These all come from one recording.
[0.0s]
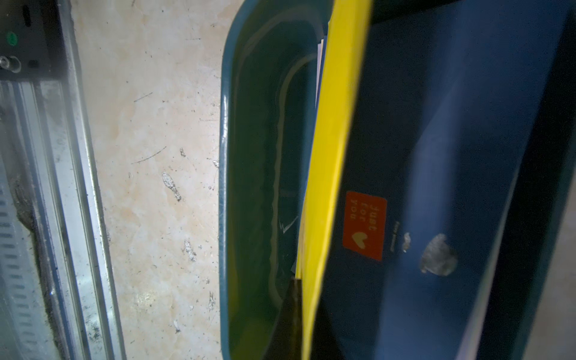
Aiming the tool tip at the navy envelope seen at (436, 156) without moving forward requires 6.9 centimetres to the right and 5.2 centimetres up.
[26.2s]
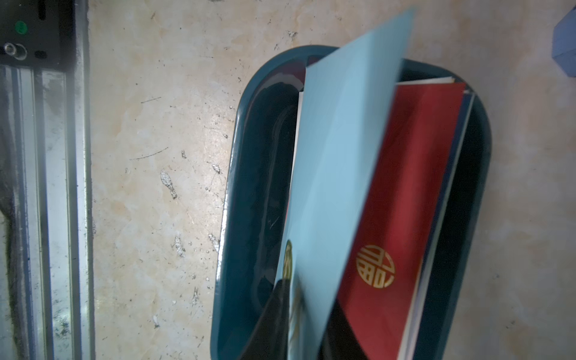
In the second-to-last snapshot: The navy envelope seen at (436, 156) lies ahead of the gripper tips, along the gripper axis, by 3.1 centimetres.
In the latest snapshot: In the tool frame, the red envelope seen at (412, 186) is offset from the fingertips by 6.2 centimetres to the right, 3.4 centimetres up and 3.4 centimetres forward.
